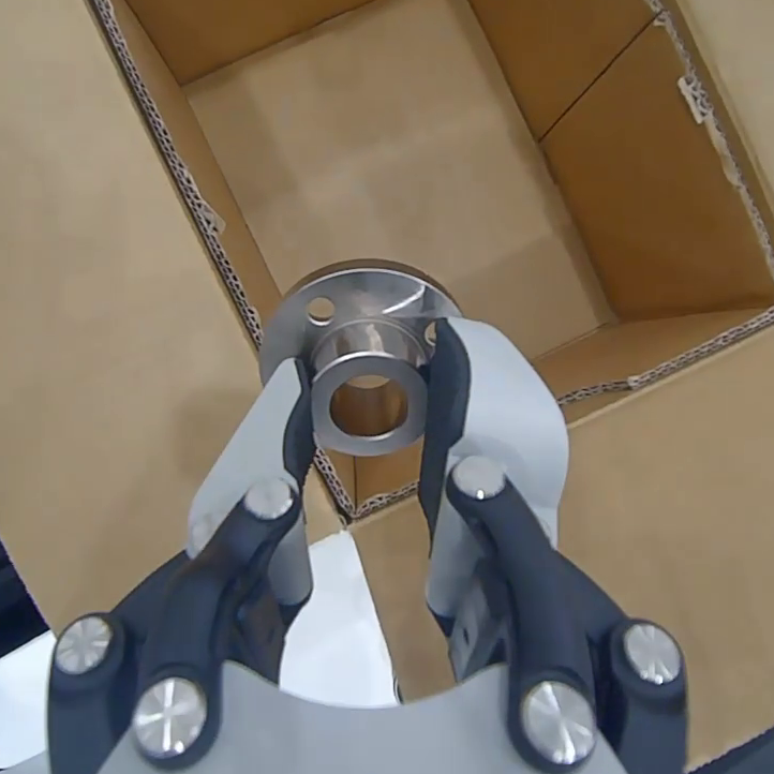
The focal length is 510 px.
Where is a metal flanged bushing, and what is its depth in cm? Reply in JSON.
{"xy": [356, 322], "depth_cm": 13.0}
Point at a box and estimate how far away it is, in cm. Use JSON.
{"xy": [661, 90], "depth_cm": 24.3}
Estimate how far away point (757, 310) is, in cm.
23.6
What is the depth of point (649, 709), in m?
0.062
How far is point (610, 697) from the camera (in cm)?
6.5
